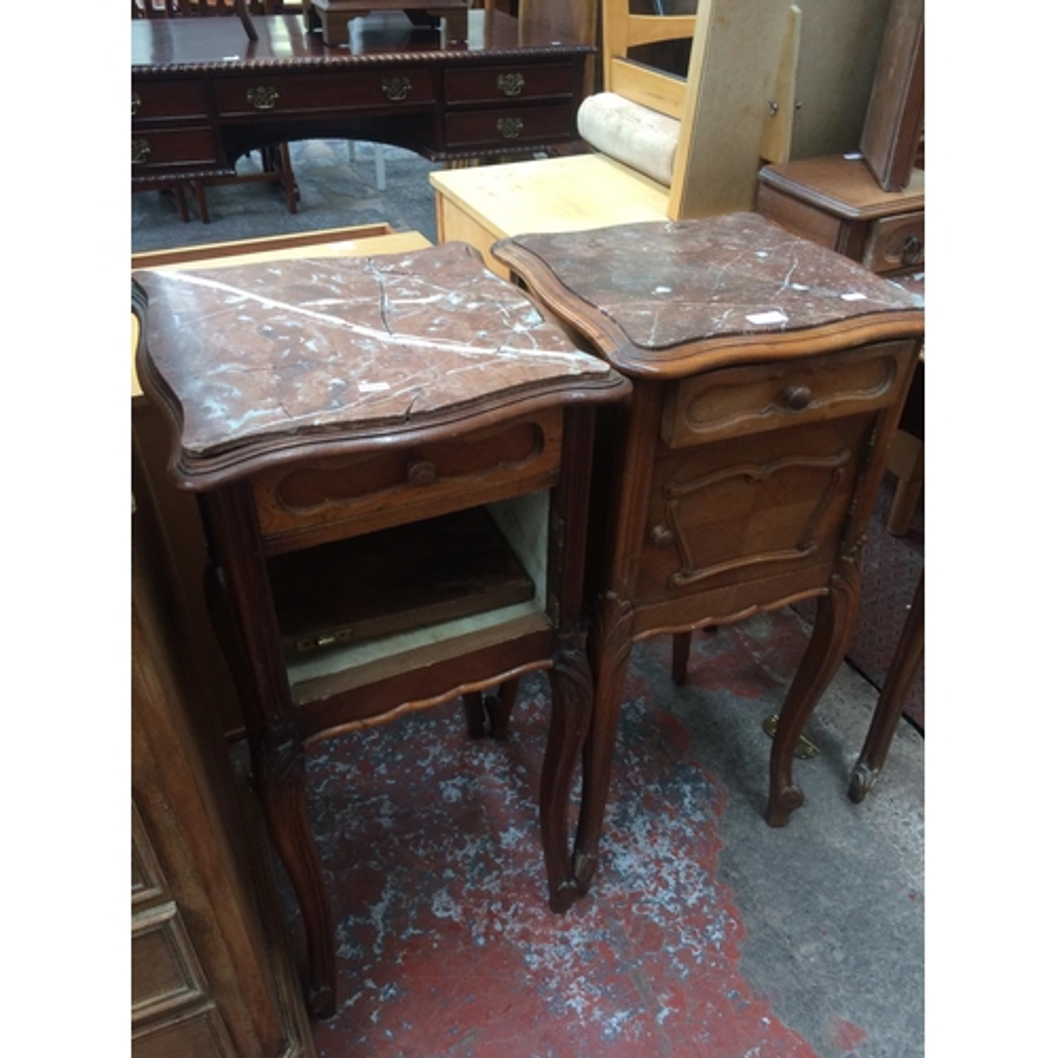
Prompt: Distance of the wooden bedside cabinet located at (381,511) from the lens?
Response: Around 1.461 m

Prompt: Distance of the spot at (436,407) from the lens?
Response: Around 1.389 m

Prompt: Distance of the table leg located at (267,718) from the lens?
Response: Around 1.555 m

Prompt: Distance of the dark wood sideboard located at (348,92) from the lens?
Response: Around 3.450 m

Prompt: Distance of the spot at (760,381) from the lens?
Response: Around 1.585 m

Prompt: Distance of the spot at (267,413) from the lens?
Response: Around 1.366 m

